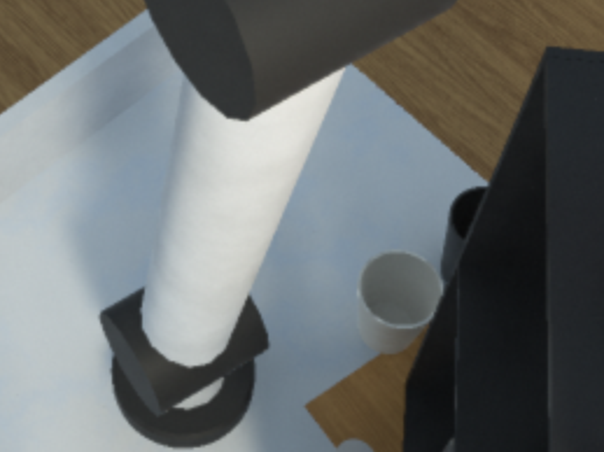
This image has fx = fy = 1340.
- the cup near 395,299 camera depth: 1.4 m
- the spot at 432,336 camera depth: 1.2 m
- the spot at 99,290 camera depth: 1.4 m
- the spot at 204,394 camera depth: 1.3 m
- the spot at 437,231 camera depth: 1.4 m
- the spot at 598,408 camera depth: 0.7 m
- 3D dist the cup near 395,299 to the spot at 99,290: 0.3 m
